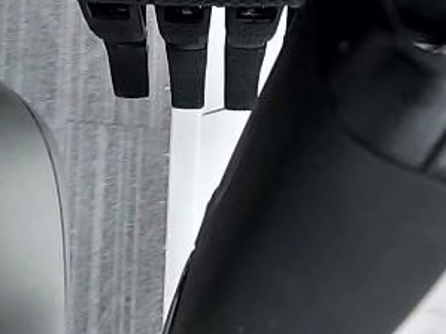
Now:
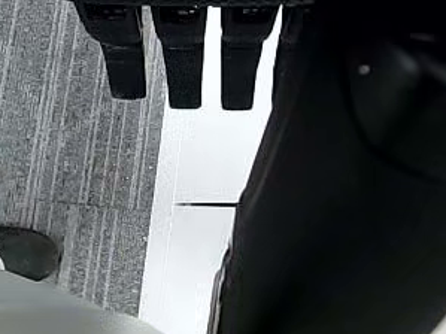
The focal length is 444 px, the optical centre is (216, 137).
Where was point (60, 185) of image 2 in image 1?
[87, 106]
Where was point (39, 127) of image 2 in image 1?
[62, 51]
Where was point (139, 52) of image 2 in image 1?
on the gripper
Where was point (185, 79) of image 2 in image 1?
on the gripper
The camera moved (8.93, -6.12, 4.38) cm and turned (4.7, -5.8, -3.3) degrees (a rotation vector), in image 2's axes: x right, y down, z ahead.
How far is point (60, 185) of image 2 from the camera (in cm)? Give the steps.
In image 1: (87, 106)
Lens distortion: small
Corrected for the turn = (87, 106) rotated by (-4.7, 5.8, 3.3) degrees = (136, 137)
Shift in x = 136 − 60 = 76 px
Pixels from centre = 136 − 216 = -80 px
Depth = (focal length × move right − pixels from centre × move ahead) / shift = (444 × 8.93 − (-80) × 4.38) / 76 = (3964.92 − (-350.4)) / 76 = 4315.32 / 76 = 56.8 cm
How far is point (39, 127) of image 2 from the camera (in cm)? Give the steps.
In image 1: (62, 51)
Lens distortion: small
Corrected for the turn = (62, 51) rotated by (-4.7, 5.8, 3.3) degrees = (116, 83)
Shift in x = 116 − 39 = 77 px
Pixels from centre = 116 − 216 = -100 px
Depth = (focal length × move right − pixels from centre × move ahead) / shift = (444 × 8.93 − (-100) × 4.38) / 77 = (3964.92 − (-438)) / 77 = 4402.92 / 77 = 57.2 cm
